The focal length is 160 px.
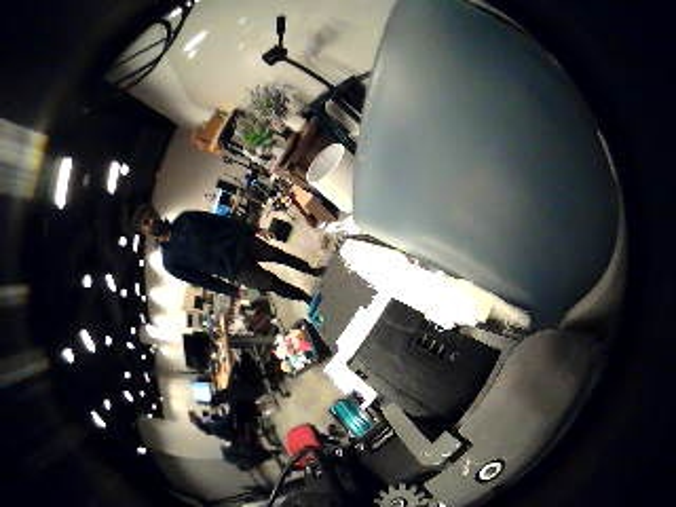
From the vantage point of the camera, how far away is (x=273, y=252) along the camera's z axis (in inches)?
52.41

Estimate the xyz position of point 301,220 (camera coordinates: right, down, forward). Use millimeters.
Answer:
(-572, -439, 2404)

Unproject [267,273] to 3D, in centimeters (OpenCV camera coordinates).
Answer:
(-56.9, 19.2, 121.8)

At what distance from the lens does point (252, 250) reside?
1193mm

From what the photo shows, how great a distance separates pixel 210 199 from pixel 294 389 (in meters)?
5.136

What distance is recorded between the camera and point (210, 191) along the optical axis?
12.461ft

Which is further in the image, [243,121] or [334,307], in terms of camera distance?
[243,121]

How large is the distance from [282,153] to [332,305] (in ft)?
3.059

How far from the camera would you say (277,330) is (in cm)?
210.3

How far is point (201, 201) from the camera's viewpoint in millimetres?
3763

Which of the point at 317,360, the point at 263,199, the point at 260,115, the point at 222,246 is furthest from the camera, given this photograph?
the point at 263,199

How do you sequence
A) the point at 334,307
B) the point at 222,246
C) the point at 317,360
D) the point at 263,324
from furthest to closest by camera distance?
the point at 263,324
the point at 317,360
the point at 222,246
the point at 334,307

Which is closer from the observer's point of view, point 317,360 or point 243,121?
point 243,121

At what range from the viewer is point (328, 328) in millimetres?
444

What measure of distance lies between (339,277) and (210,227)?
1.021m

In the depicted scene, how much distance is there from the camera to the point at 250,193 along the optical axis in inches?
149.85

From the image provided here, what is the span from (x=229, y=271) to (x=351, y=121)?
4.229 feet

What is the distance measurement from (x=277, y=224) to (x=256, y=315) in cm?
163.2

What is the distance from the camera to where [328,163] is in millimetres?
908

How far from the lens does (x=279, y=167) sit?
36.80 inches

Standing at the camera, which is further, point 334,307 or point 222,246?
point 222,246

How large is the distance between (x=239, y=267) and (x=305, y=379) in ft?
5.279

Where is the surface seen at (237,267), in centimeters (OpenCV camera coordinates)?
(-72.9, 12.8, 104.7)
